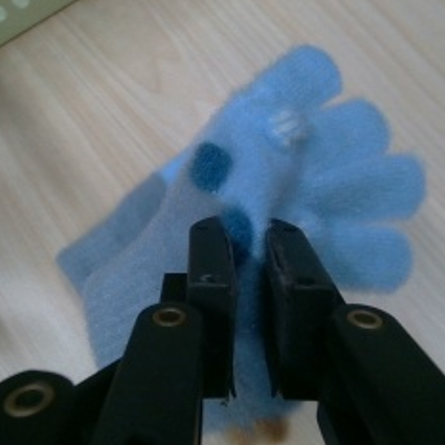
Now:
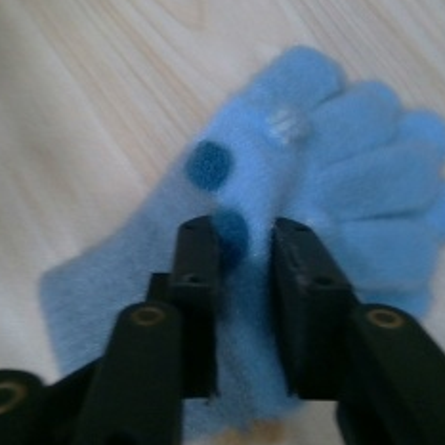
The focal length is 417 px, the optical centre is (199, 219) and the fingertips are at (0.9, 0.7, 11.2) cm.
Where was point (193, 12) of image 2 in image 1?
[153, 81]
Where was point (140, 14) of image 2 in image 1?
[119, 83]
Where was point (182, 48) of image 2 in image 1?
[147, 104]
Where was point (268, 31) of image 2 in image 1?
[202, 93]
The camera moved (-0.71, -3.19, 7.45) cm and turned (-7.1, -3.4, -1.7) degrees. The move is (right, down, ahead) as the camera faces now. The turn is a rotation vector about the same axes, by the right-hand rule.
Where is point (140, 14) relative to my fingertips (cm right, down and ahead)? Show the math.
Same point in image 1: (119, 83)
Lens distortion: small
Corrected for the turn = (119, 83) rotated by (7.1, 3.4, 1.7) degrees = (146, 23)
Shift in y = 23 - 14 = 9 px, too small to triangulate
Depth by eye ~ 15.4 cm
Right of the camera = (x - centre x) * depth / focal length = (140 - 199) * 15.4 / 417 = -2.2 cm
Down from the camera = (y - centre y) * depth / focal length = (14 - 219) * 15.4 / 417 = -7.6 cm
Offset = (right, down, depth) - fingertips = (-2.2, -7.6, 15.4) - (0.9, 0.7, 11.2) = (-3.1, -8.3, 4.2) cm
Between the fingers? no
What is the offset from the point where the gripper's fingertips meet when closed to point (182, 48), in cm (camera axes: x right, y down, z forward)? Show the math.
Same point in image 1: (147, 104)
Lens distortion: small
Corrected for the turn = (147, 104) rotated by (7.1, 3.4, 1.7) degrees = (175, 46)
Shift in x = 175 - 182 = -7 px, too small to triangulate
Depth by eye ~ 15.1 cm
Right of the camera = (x - centre x) * depth / focal length = (182 - 199) * 15.1 / 417 = -0.6 cm
Down from the camera = (y - centre y) * depth / focal length = (48 - 219) * 15.1 / 417 = -6.2 cm
Offset = (right, down, depth) - fingertips = (-0.6, -6.2, 15.1) - (0.9, 0.7, 11.2) = (-1.5, -6.9, 3.9) cm
Between the fingers? no
